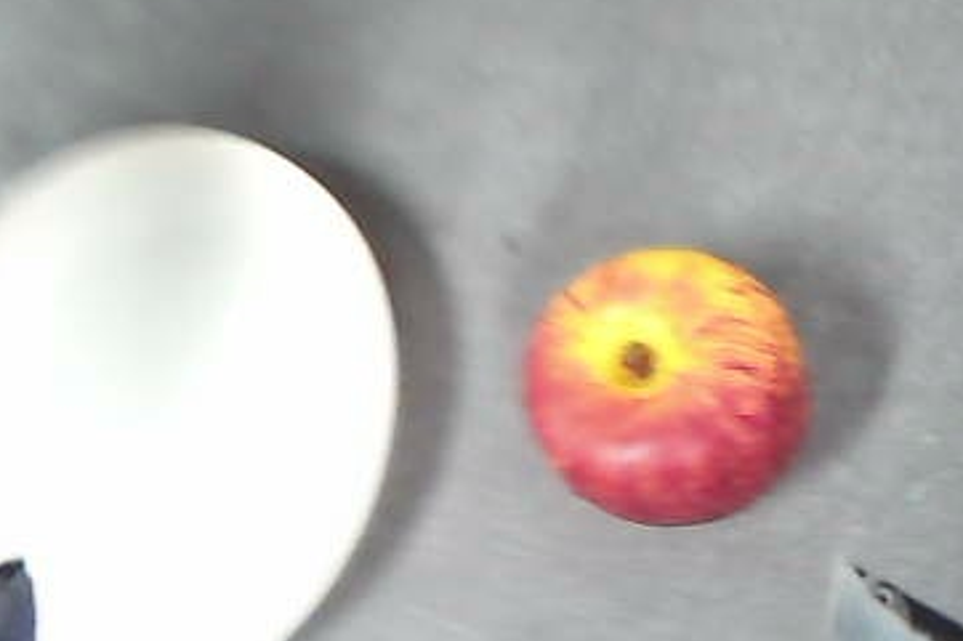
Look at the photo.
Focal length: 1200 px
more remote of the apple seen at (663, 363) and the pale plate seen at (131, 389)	the pale plate
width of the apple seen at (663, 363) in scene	68 mm
